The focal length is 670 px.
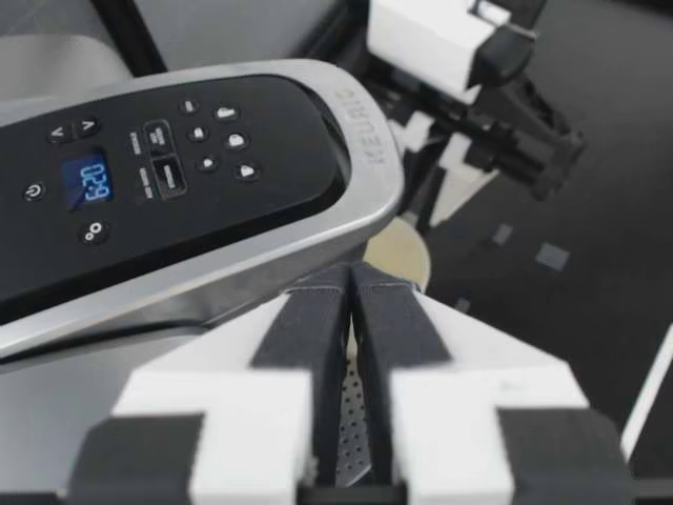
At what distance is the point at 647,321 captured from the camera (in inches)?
20.59

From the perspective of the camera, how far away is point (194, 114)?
0.911ft

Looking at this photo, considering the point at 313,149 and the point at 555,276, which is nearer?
the point at 313,149

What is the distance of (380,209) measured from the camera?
0.27m

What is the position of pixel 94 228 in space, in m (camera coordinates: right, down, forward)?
(-0.096, -0.007, 0.246)

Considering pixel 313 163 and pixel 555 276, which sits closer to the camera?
pixel 313 163

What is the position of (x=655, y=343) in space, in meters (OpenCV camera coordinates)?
(0.229, 0.073, 0.515)

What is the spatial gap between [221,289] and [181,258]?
1.9 cm

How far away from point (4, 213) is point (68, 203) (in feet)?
0.08

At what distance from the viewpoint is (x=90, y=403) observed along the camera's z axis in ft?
0.77

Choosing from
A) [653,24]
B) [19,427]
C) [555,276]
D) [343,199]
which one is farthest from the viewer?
[653,24]

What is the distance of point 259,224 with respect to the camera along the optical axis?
0.25m

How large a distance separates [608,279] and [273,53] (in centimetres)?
37.0

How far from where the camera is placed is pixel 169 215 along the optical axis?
0.821ft

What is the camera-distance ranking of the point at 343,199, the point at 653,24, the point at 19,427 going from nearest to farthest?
1. the point at 19,427
2. the point at 343,199
3. the point at 653,24

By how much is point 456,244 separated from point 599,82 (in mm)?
222

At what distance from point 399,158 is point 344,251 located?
4.5cm

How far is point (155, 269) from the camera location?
24.5cm

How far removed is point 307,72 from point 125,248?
116 mm

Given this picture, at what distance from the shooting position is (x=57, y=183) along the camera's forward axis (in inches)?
10.16

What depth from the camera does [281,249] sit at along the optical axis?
250 millimetres

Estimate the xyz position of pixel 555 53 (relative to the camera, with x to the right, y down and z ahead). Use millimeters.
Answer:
(196, -193, 660)

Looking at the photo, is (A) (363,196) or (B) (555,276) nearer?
(A) (363,196)
